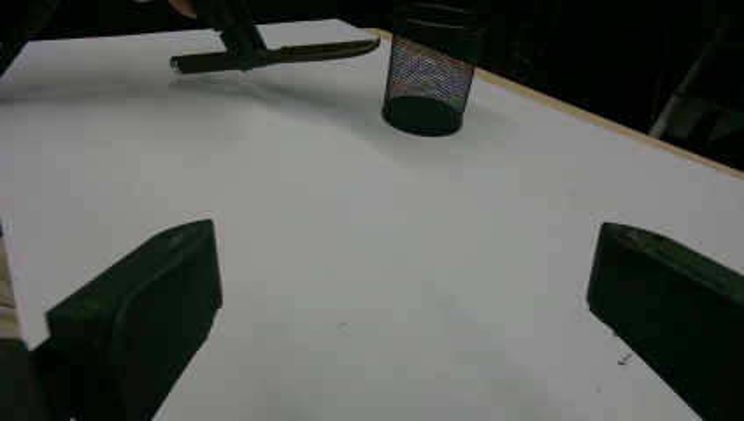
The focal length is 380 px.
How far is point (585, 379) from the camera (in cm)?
17.9
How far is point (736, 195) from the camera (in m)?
0.324
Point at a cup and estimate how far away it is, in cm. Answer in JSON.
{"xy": [437, 30], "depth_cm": 30.6}
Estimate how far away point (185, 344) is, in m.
0.071
